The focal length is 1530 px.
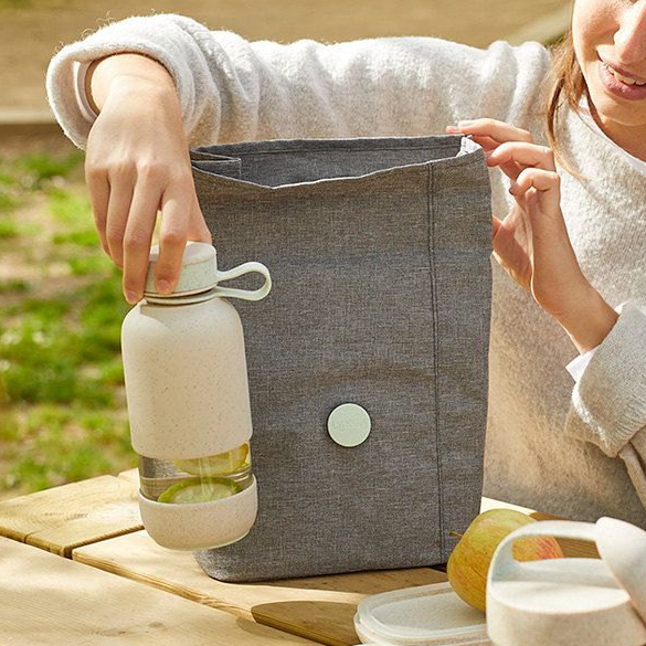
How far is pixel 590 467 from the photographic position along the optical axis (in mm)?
2012

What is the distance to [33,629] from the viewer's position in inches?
63.1

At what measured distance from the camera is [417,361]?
173cm

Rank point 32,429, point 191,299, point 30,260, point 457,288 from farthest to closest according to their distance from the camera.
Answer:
point 30,260, point 32,429, point 457,288, point 191,299

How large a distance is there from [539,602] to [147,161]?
63 cm

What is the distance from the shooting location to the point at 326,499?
1720 millimetres

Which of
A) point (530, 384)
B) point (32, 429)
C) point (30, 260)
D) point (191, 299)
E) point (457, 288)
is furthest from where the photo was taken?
point (30, 260)

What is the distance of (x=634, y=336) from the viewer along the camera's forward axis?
179cm

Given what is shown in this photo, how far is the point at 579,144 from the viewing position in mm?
2101

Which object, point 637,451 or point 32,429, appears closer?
point 637,451

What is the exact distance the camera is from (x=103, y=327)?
17.0ft

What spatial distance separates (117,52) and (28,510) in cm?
58

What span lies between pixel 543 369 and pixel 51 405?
281 cm

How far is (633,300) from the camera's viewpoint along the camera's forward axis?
79.6 inches

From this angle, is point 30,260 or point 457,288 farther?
point 30,260

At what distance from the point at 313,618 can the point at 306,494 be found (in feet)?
0.55

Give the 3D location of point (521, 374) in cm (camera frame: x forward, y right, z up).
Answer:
(212, 28, -7)

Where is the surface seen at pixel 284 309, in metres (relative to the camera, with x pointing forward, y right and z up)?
(1.69, -0.04, 0.01)

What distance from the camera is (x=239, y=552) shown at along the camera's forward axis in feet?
5.62

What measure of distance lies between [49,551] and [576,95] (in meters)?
0.93

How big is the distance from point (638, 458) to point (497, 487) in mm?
327

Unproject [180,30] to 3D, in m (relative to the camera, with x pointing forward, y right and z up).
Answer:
(1.95, -0.18, 0.37)

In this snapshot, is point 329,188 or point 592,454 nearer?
point 329,188
